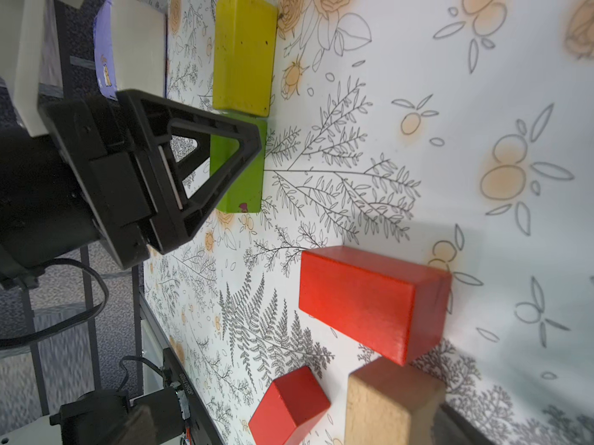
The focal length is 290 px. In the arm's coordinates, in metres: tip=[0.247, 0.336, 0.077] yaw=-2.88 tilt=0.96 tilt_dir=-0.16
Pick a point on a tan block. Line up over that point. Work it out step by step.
Tan block: pixel (393, 395)
Going straight down, the gripper lands at: (365, 381)
Error right in the picture ≈ 0.012 m
Error up in the picture ≈ -0.001 m
Picture right, in the arm's axes = (cos(yaw), sin(yaw)) = (cos(-2.88), sin(-2.88)) = (-0.966, -0.259)
Picture up, in the arm's axes = (-sin(yaw), cos(yaw)) = (0.259, -0.966)
Move = error right * picture right + error up * picture up = 0.012 * (-0.966, -0.259) + (-0.001) * (0.259, -0.966) = (-0.012, -0.002) m
Target = tip + move = (0.247, 0.336) + (-0.012, -0.002) = (0.235, 0.334) m
Distance to move = sqrt((-0.012)^2 + (-0.002)^2) = 0.012 m
Lined up to begin with (within 0.02 m)? 0.012 < 0.02, so yes
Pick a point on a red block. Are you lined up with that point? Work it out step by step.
Red block: pixel (379, 297)
Going straight down, the gripper lands at: (365, 381)
Error right in the picture ≈ 0.007 m
Error up in the picture ≈ 0.035 m
Picture right, in the arm's axes = (cos(yaw), sin(yaw)) = (cos(-2.88), sin(-2.88)) = (-0.966, -0.259)
Picture up, in the arm's axes = (-sin(yaw), cos(yaw)) = (0.259, -0.966)
Move = error right * picture right + error up * picture up = 0.007 * (-0.966, -0.259) + 0.035 * (0.259, -0.966) = (0.002, -0.036) m
Target = tip + move = (0.247, 0.336) + (0.002, -0.036) = (0.249, 0.300) m
Distance to move = sqrt(0.002^2 + (-0.036)^2) = 0.036 m
Lined up (within 0.02 m)? 0.036 >= 0.02, so no
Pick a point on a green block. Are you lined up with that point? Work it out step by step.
Green block: pixel (243, 197)
Going straight down, the gripper lands at: (365, 381)
Error right in the picture ≈ -0.116 m
Error up in the picture ≈ 0.076 m
Picture right, in the arm's axes = (cos(yaw), sin(yaw)) = (cos(-2.88), sin(-2.88)) = (-0.966, -0.259)
Picture up, in the arm's axes = (-sin(yaw), cos(yaw)) = (0.259, -0.966)
Move = error right * picture right + error up * picture up = -0.116 * (-0.966, -0.259) + 0.076 * (0.259, -0.966) = (0.132, -0.043) m
Target = tip + move = (0.247, 0.336) + (0.132, -0.043) = (0.379, 0.293) m
Distance to move = sqrt(0.132^2 + (-0.043)^2) = 0.139 m
Lined up (within 0.02 m)? 0.139 >= 0.02, so no
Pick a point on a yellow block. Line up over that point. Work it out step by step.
Yellow block: pixel (246, 18)
Going straight down, the gripper lands at: (365, 381)
Error right in the picture ≈ -0.094 m
Error up in the picture ≈ 0.173 m
Picture right, in the arm's axes = (cos(yaw), sin(yaw)) = (cos(-2.88), sin(-2.88)) = (-0.966, -0.259)
Picture up, in the arm's axes = (-sin(yaw), cos(yaw)) = (0.259, -0.966)
Move = error right * picture right + error up * picture up = -0.094 * (-0.966, -0.259) + 0.173 * (0.259, -0.966) = (0.136, -0.143) m
Target = tip + move = (0.247, 0.336) + (0.136, -0.143) = (0.383, 0.193) m
Distance to move = sqrt(0.136^2 + (-0.143)^2) = 0.197 m
Lined up to begin with (within 0.02 m)? 0.197 >= 0.02, so no
